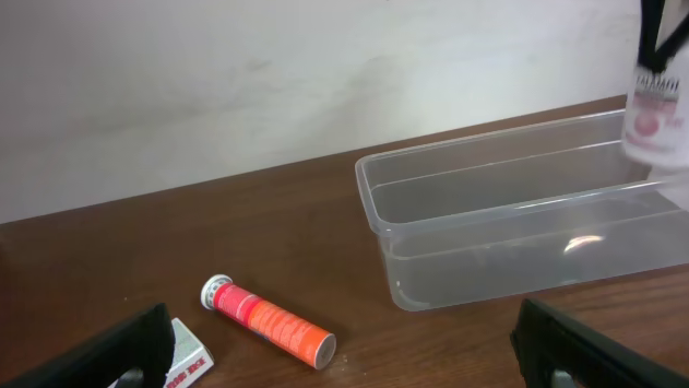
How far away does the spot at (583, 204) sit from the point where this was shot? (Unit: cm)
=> Looks like 25 cm.
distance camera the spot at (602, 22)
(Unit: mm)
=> Depth: 587 mm.
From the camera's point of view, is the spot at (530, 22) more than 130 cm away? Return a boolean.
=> false
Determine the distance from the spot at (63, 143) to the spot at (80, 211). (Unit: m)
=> ~0.11 m
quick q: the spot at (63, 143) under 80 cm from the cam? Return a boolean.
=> true
